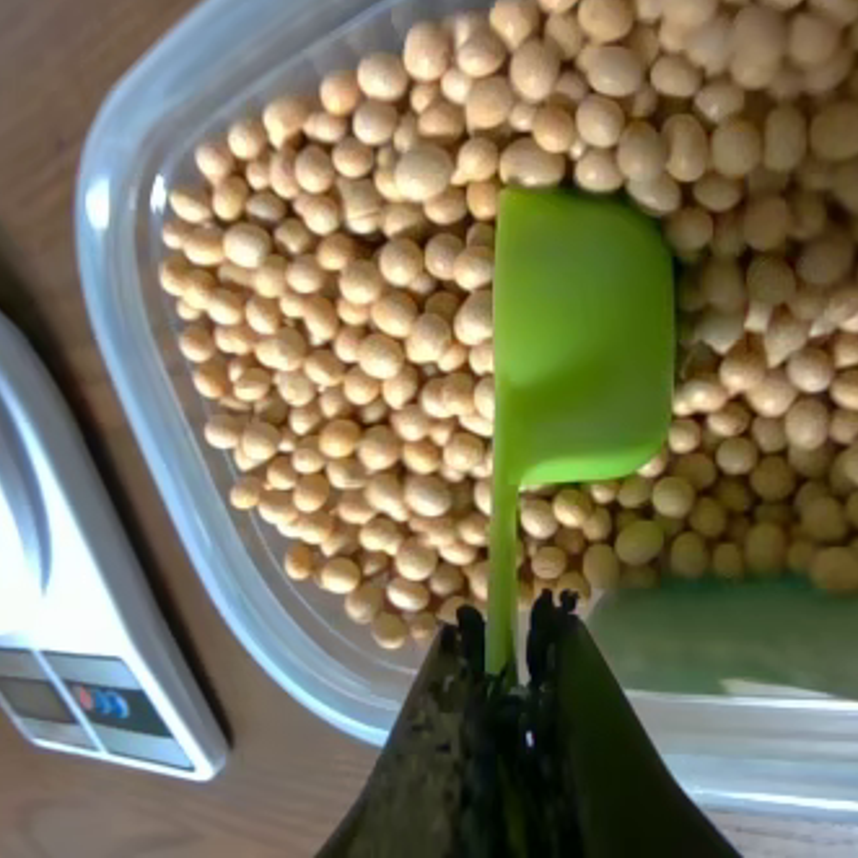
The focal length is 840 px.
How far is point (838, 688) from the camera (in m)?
0.105
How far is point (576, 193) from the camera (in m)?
0.114
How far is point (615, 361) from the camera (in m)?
0.106
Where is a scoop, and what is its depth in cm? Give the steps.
Pixel: (584, 265)
Edges: (493, 431), (664, 434)
Apparent size = √((664 − 493)² + (434 − 431)²) = 171 px
Actual size ≈ 2.2 cm
Distance from the camera = focal length × actual size / apparent size = 840 × 2.2 / 171 = 10.8 cm
